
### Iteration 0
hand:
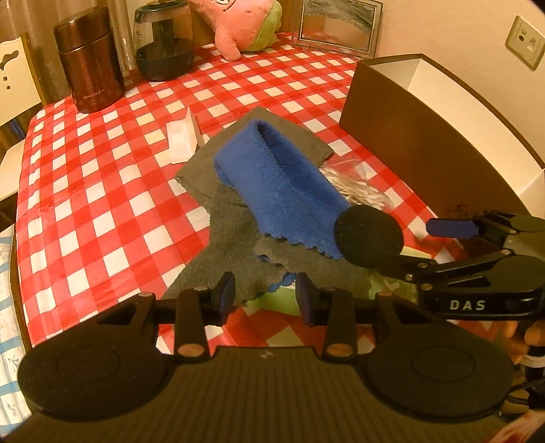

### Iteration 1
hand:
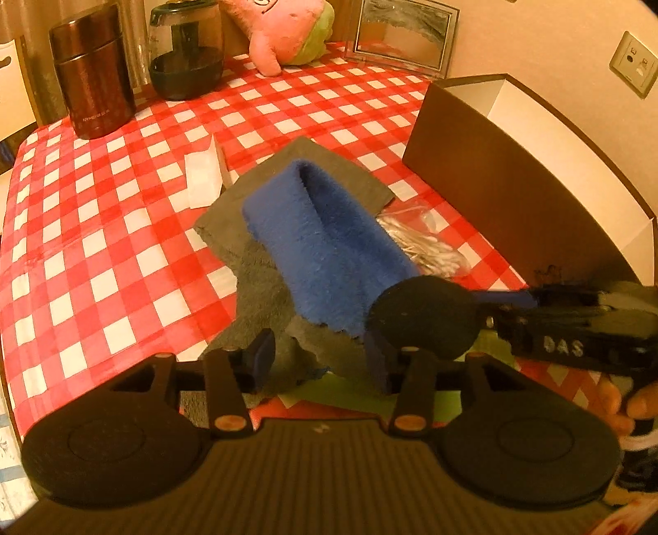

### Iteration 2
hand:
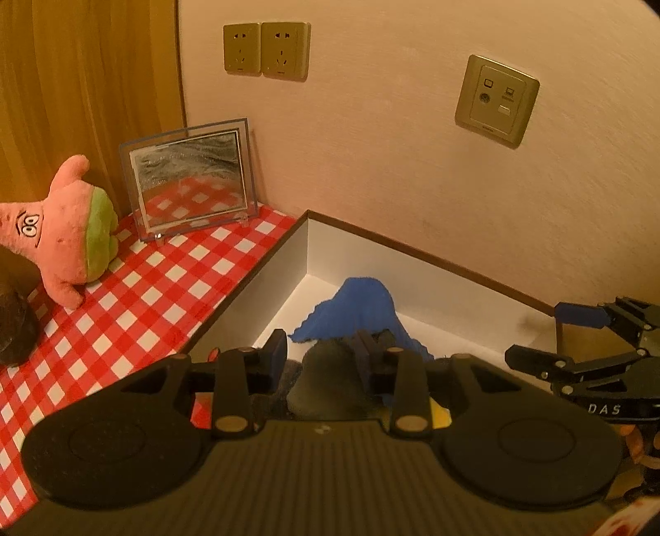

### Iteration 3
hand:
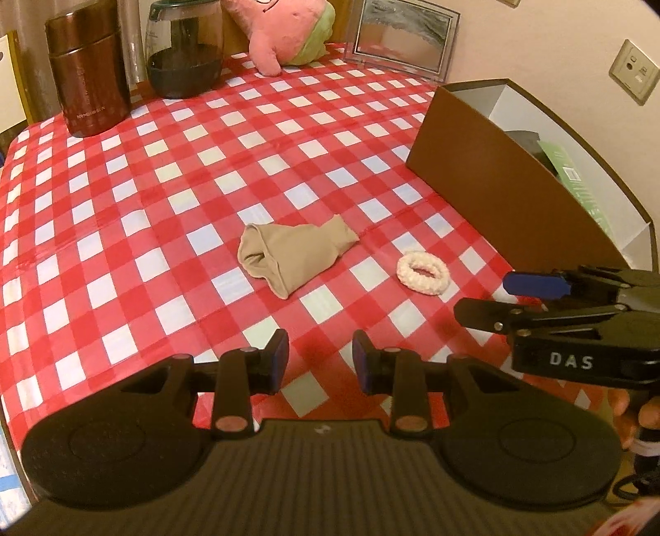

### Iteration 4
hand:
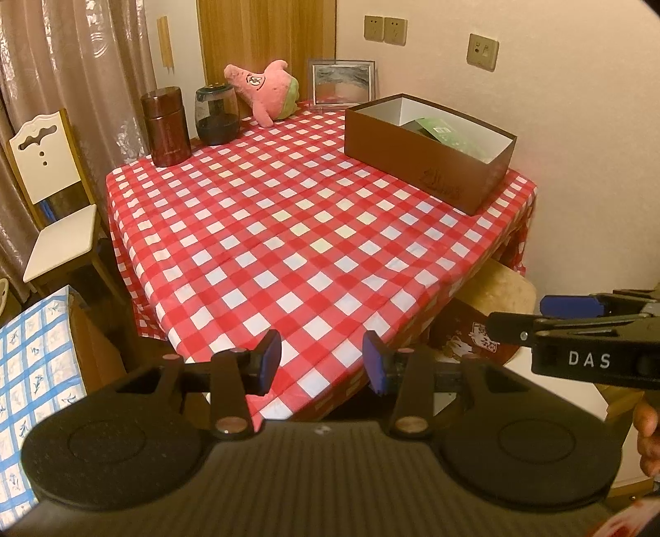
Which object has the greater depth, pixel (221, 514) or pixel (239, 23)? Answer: pixel (239, 23)
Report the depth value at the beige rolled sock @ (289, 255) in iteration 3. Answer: around 10.2 in
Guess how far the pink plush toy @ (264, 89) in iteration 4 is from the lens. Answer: around 30.8 in
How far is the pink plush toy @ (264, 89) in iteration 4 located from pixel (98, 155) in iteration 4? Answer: around 43.6 in
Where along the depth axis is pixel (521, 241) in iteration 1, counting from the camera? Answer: around 10.7 in
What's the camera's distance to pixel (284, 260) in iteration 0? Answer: around 8.2 in
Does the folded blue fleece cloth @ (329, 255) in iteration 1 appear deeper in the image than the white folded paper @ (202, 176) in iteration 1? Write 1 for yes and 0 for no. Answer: 0
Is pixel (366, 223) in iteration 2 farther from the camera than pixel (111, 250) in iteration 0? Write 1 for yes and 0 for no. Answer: 1
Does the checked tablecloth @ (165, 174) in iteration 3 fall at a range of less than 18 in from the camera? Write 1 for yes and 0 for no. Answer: 1
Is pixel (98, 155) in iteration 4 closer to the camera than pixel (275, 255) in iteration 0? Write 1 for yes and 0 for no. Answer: 0
